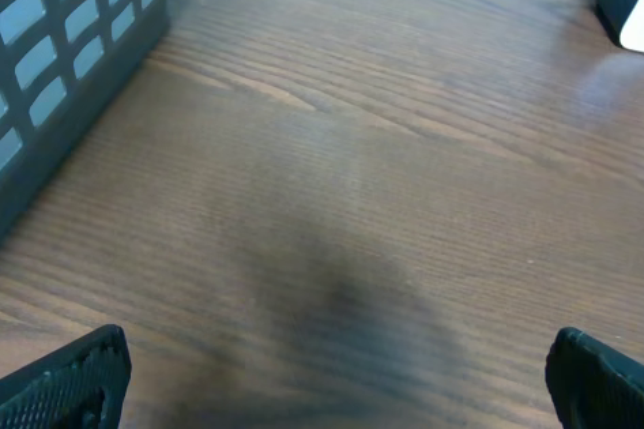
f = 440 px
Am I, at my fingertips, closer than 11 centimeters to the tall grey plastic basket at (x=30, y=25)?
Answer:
No.
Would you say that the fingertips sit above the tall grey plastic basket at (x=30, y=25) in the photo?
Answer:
No.
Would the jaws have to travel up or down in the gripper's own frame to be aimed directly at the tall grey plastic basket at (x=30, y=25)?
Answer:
Up.
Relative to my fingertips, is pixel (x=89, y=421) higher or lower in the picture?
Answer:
Lower.
